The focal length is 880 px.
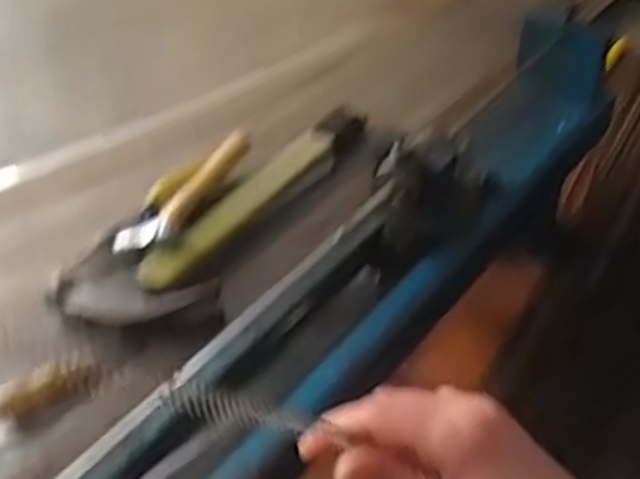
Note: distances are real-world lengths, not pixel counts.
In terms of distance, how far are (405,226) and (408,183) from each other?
0.034 meters

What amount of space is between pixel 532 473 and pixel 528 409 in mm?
280

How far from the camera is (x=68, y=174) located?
81.0cm

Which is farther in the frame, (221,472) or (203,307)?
(203,307)

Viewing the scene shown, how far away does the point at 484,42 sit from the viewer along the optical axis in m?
1.045

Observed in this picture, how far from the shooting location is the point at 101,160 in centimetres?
82.2

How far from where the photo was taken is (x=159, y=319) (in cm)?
62.0

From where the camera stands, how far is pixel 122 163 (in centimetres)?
83.2

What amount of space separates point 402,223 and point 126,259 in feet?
0.812

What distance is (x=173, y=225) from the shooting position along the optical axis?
2.250ft

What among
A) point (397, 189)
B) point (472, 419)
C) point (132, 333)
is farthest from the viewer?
point (132, 333)

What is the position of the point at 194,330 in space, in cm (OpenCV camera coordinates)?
(-8.8, 6.3, 61.7)

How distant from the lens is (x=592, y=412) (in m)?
0.593

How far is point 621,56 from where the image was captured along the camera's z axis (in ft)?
2.946

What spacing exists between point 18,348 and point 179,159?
0.273m

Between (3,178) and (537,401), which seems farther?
(3,178)

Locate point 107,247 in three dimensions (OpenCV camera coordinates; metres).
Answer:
(-0.171, 0.007, 0.710)

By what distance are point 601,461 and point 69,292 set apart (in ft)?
1.282

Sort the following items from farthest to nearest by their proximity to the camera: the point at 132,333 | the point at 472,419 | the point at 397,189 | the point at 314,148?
the point at 314,148 > the point at 132,333 > the point at 397,189 > the point at 472,419

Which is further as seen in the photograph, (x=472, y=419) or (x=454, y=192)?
(x=454, y=192)

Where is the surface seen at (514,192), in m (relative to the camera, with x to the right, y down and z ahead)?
(0.138, -0.034, 0.620)

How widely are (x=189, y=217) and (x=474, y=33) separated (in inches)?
20.00

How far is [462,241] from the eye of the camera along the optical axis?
1.947 ft
